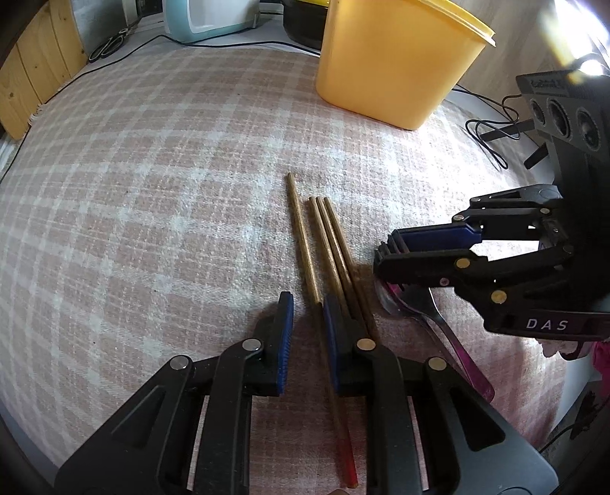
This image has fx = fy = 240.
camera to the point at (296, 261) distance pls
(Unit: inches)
approx. 5.4 inches
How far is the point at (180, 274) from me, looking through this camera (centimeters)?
approx. 12.2 centimeters
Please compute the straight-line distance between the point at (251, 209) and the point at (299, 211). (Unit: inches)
approx. 1.2 inches
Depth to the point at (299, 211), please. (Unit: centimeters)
approx. 14.8 centimeters
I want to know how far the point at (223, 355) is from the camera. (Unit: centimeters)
approx. 7.1 centimeters
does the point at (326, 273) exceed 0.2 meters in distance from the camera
nope
